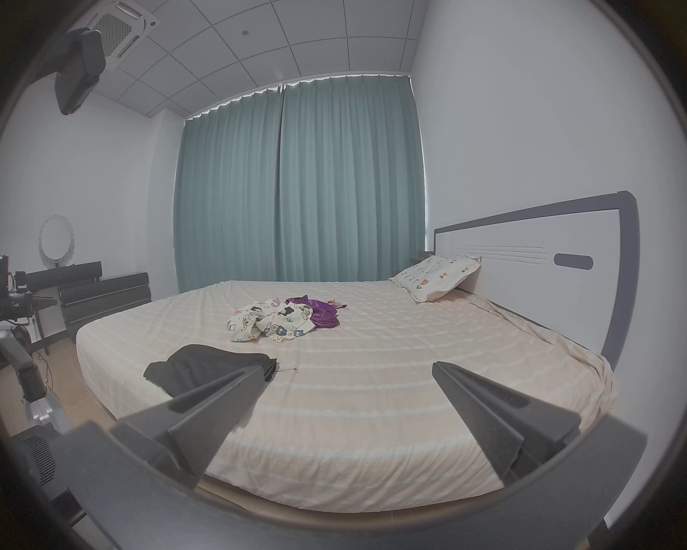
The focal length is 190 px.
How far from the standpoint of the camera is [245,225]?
1.97 m

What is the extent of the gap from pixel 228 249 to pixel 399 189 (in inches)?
82.52

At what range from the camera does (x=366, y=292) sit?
3.935ft

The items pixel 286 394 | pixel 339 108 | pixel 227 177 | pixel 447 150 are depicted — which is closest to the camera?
pixel 286 394

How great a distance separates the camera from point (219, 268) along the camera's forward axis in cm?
207.8

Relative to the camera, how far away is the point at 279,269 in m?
2.02

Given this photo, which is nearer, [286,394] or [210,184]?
[286,394]

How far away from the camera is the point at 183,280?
215.5 centimetres

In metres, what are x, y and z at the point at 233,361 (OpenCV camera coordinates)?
(-0.280, 0.219, 0.408)

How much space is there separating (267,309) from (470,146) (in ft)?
4.69

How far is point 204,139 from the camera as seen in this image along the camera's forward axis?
1.84m

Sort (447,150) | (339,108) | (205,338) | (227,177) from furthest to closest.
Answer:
(227,177) → (339,108) → (447,150) → (205,338)

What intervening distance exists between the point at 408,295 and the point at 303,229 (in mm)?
1343

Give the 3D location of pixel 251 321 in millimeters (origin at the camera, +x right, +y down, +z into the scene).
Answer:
(-301, 149, 562)

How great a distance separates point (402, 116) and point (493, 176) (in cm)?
158.7

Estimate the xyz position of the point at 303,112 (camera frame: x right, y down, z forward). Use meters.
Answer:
(-0.472, -1.935, 1.731)

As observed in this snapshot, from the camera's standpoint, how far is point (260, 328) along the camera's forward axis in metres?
0.59

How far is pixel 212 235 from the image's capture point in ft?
6.65

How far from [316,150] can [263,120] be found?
2.840 feet

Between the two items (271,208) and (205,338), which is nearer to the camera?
(205,338)

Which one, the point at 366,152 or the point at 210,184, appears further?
the point at 210,184

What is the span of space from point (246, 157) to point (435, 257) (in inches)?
92.32

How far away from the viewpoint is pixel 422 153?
5.561ft
